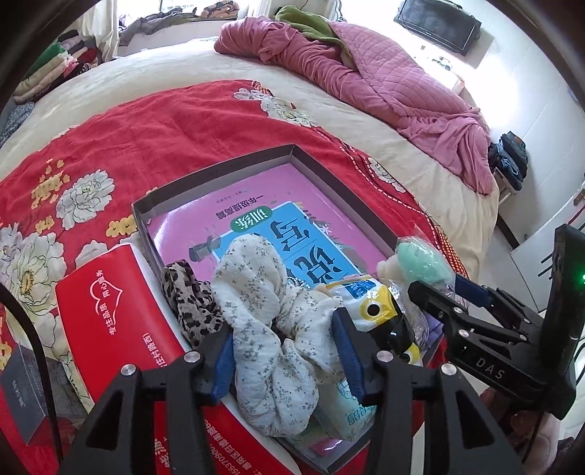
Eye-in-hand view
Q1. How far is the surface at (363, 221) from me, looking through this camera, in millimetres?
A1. Roughly 264 mm.

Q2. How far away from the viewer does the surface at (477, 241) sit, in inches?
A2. The surface at (477, 241) sits about 13.4 in away.

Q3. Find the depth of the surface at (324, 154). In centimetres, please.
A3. About 32.5 cm.

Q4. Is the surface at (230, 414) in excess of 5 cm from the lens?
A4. yep

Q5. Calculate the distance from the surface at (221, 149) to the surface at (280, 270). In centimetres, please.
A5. I get 25.8 cm.

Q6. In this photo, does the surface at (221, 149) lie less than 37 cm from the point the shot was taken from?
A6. yep

